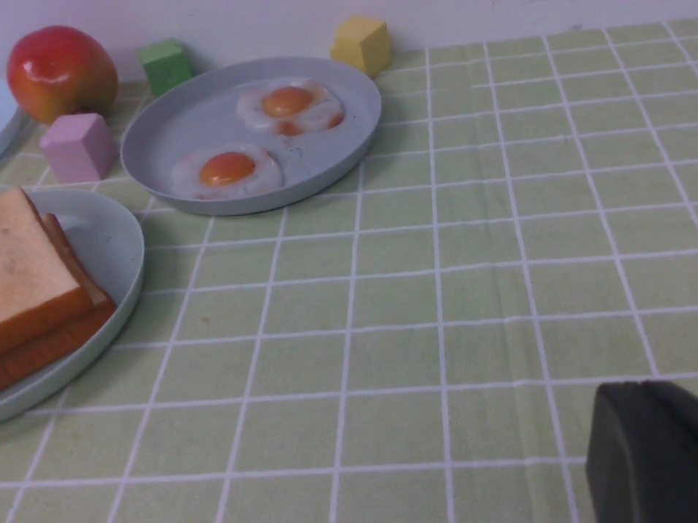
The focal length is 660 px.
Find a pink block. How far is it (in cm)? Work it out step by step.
Position in the image: (79, 146)
Endpoints: (64, 116), (95, 181)
Size in the image = sqrt((95 - 64)**2 + (181 - 116)**2) = 72 px
Actual size ~ 5.2 cm
Distance from the camera = focal length * actual size / size in the image = 660 * 5.2 / 72 = 47.7 cm
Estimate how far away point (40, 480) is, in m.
0.301
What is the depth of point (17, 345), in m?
0.326
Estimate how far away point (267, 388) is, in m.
0.320
